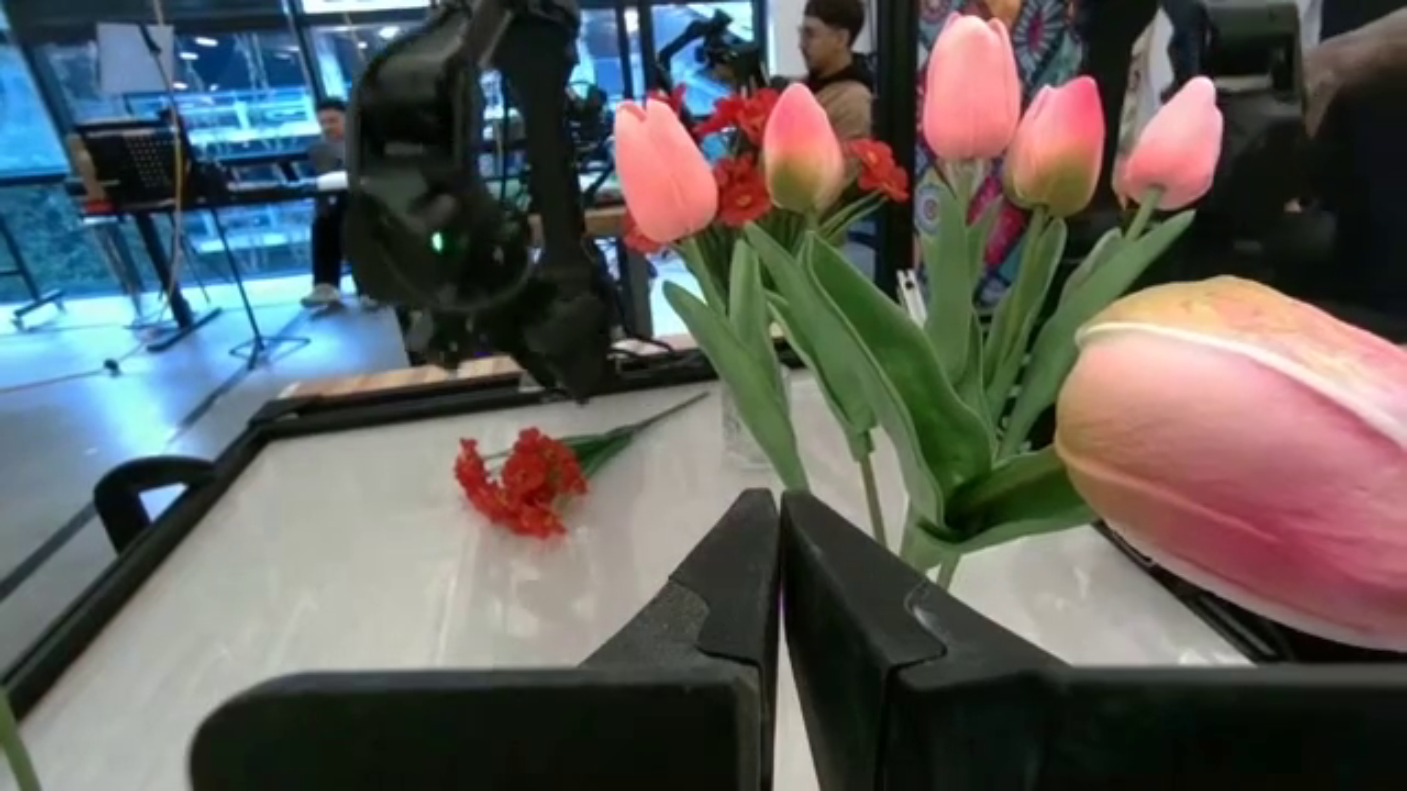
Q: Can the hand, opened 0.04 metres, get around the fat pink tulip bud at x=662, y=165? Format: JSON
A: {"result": true}
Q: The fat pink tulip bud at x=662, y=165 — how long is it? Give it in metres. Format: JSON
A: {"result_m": 0.045}
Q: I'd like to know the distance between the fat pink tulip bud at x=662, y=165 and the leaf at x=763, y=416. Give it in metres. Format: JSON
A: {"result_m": 0.093}
